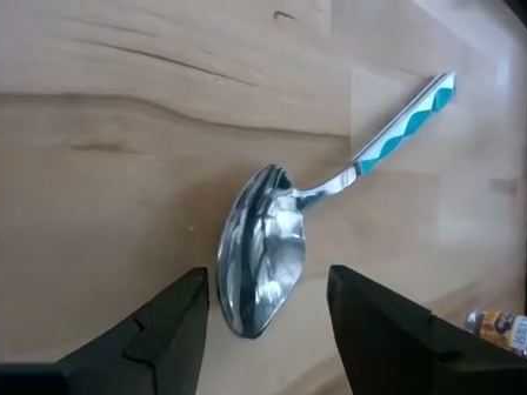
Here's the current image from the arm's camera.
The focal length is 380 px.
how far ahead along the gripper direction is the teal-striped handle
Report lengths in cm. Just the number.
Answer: 10.0
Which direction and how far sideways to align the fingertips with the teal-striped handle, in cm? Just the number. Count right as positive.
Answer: 8.7
